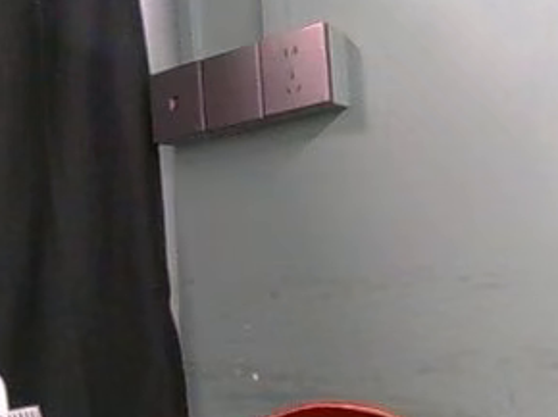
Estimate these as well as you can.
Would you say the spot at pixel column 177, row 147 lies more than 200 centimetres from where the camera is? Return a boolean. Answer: False
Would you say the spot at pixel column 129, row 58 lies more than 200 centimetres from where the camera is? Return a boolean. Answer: False
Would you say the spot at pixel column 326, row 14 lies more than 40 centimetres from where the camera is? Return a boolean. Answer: True
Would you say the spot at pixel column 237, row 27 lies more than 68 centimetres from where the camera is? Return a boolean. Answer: True
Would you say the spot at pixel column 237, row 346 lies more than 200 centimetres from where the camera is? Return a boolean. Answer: False
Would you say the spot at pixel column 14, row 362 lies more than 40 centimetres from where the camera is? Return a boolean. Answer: True
